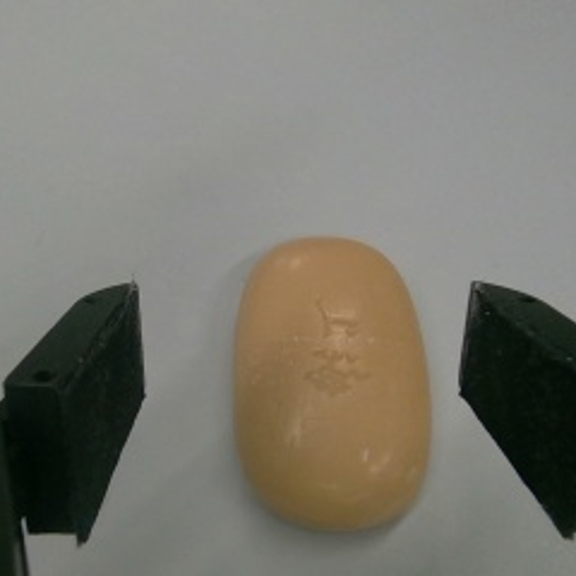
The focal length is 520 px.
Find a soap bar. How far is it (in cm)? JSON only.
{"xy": [332, 380], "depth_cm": 14.7}
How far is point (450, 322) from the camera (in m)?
0.18
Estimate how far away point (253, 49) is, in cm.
25.8
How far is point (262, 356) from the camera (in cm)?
15.3
